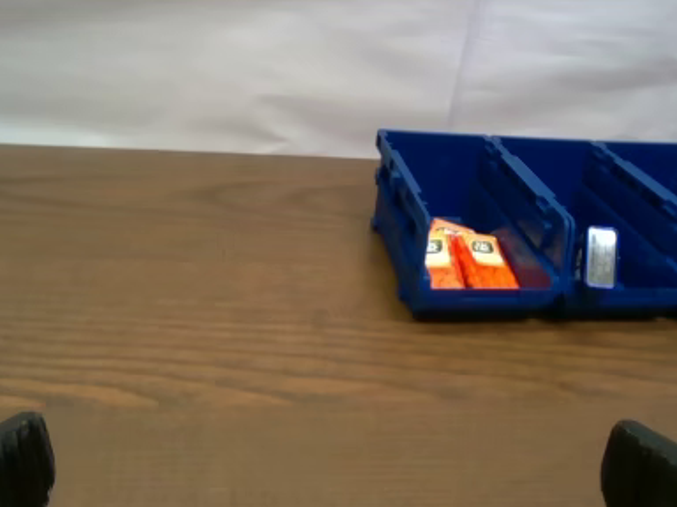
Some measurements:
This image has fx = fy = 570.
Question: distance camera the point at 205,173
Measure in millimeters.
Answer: 551

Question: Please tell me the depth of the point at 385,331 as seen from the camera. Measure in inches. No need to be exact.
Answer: 15

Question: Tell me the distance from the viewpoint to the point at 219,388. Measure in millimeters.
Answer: 322

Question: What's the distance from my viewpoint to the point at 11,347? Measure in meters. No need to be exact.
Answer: 0.33

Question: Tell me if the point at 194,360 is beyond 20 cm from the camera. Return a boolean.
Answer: true

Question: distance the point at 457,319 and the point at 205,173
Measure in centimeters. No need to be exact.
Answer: 29

